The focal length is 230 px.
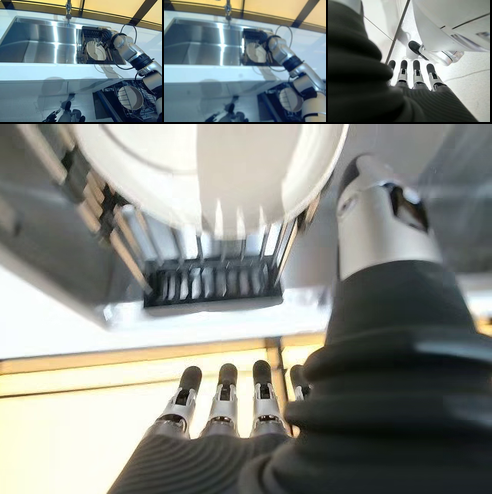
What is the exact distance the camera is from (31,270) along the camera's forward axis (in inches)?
8.46

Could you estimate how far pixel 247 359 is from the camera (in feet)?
1.533

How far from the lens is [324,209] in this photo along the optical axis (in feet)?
1.343

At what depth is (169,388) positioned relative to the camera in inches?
17.75

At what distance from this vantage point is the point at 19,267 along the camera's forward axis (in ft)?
0.669
